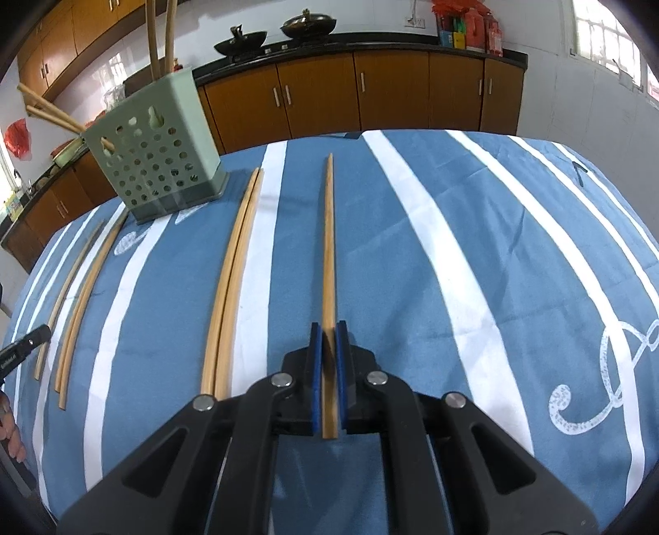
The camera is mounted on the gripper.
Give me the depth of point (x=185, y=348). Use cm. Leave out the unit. 13.5
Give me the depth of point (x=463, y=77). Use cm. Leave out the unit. 97.6
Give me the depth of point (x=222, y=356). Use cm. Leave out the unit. 12.5
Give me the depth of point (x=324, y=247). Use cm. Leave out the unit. 17.4
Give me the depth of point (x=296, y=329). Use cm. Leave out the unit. 13.8
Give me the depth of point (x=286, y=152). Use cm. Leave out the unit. 29.4
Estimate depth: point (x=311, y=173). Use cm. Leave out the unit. 24.7
